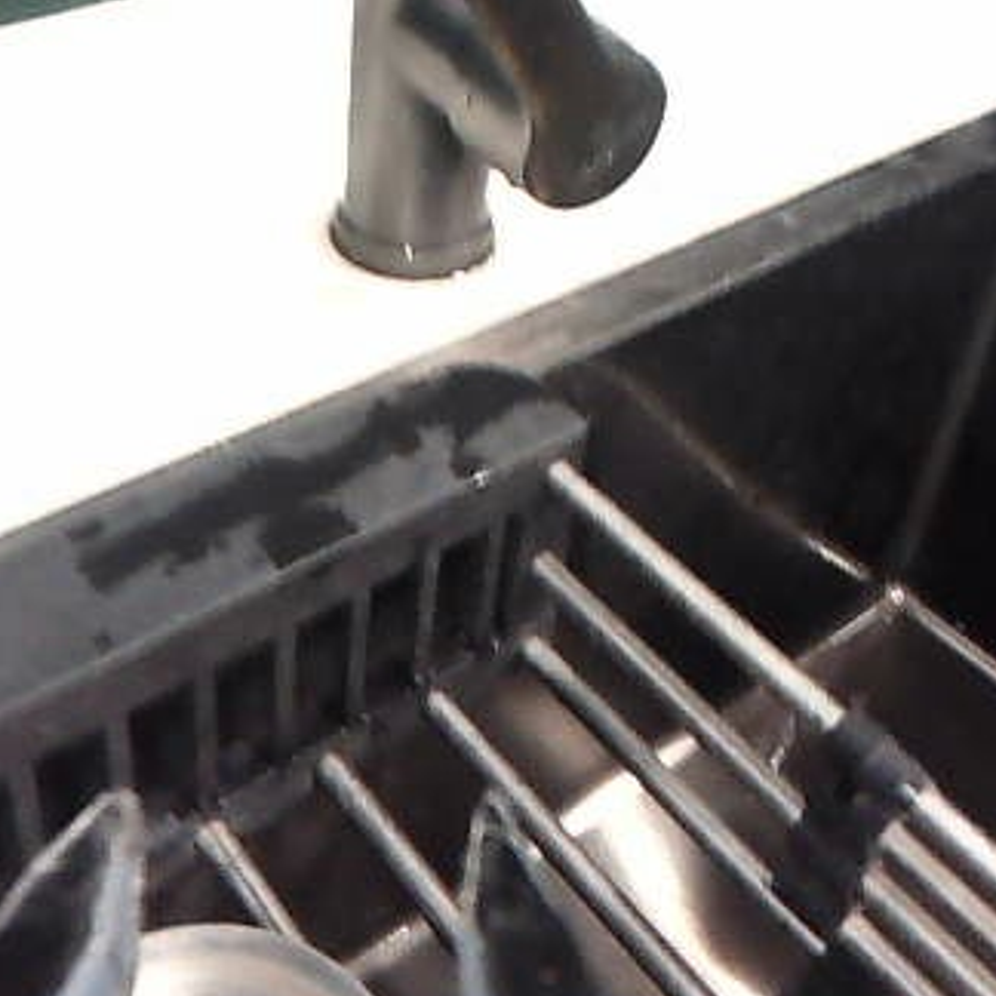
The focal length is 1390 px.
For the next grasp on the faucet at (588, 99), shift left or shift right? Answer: right
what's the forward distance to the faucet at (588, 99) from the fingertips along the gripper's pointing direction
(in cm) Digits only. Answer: 21.8
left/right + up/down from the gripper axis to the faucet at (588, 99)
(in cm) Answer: 3.9 right, 2.9 down
